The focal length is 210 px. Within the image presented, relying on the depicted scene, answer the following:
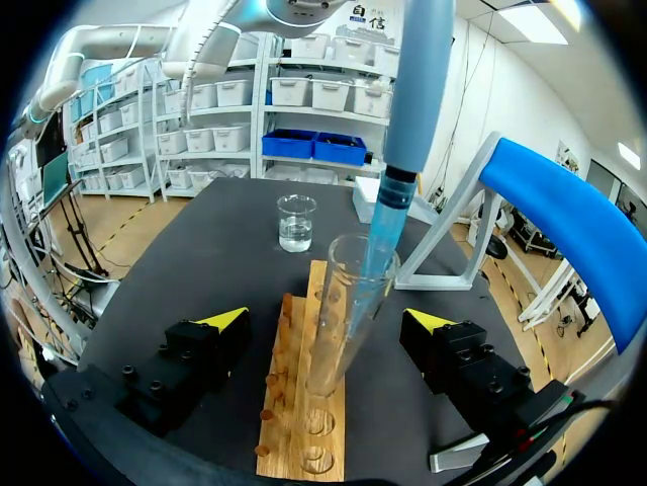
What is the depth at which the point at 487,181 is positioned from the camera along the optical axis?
197 millimetres

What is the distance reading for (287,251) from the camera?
0.372 meters

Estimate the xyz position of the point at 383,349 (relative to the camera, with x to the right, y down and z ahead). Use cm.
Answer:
(7.0, 14.3, 23.6)

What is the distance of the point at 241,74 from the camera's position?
61.41 inches

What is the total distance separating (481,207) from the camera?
1.347 meters

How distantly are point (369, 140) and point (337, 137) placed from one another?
1.169ft

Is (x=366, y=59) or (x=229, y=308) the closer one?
(x=229, y=308)

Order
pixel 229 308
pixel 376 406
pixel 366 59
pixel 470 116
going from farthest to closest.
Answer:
1. pixel 470 116
2. pixel 366 59
3. pixel 229 308
4. pixel 376 406

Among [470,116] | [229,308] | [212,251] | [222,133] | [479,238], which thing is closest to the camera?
[229,308]

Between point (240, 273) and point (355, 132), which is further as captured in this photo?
point (355, 132)

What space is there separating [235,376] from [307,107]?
1.667 m

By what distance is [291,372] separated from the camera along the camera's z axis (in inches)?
7.69

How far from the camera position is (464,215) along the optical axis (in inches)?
97.15

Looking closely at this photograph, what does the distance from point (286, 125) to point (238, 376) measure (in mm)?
2276

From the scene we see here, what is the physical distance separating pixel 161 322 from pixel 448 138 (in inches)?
105.80

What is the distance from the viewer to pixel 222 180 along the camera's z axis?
599 mm

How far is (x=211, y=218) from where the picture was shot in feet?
1.398

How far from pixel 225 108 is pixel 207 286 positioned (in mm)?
1727

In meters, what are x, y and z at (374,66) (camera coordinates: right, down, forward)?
(0.365, -1.332, 1.253)

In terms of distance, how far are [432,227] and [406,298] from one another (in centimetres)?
11.8

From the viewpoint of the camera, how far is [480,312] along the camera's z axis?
28.8cm

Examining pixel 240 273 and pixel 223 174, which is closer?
pixel 240 273

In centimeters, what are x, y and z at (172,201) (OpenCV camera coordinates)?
(-172.5, -38.2, 189.0)
